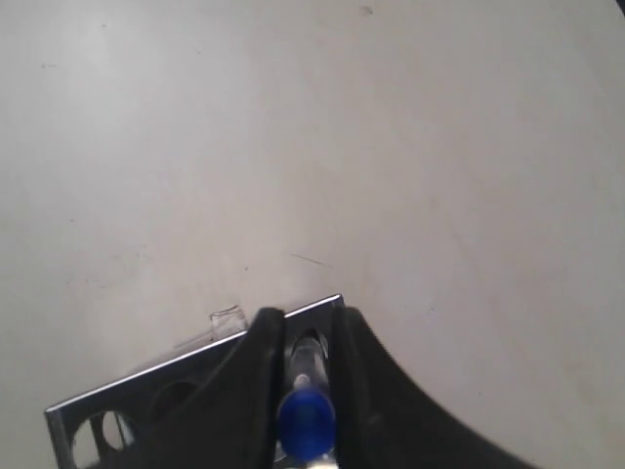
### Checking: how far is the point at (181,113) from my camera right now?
The z-distance from the camera to the point at (181,113) is 0.284 m.

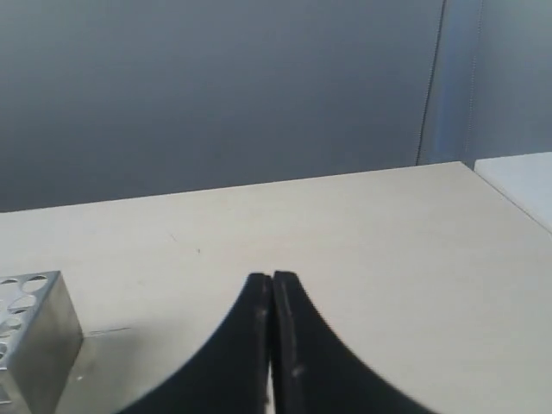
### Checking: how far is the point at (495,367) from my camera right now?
The z-distance from the camera to the point at (495,367) is 0.373 m.

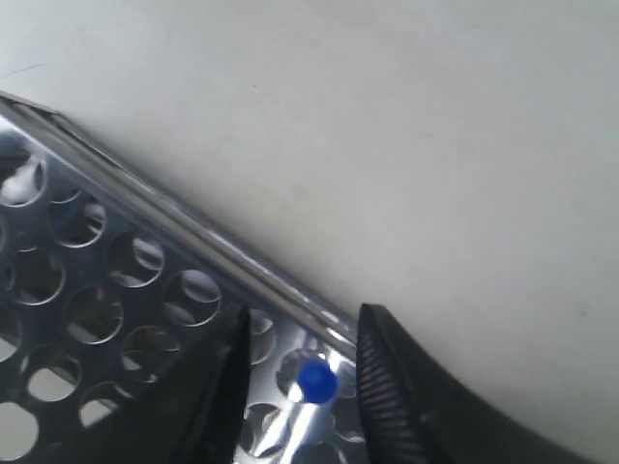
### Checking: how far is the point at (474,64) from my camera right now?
The z-distance from the camera to the point at (474,64) is 0.269 m.

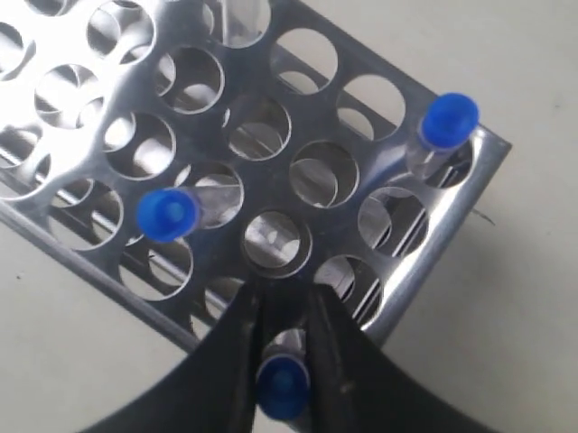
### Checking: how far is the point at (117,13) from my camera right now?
The z-distance from the camera to the point at (117,13) is 0.144 m.

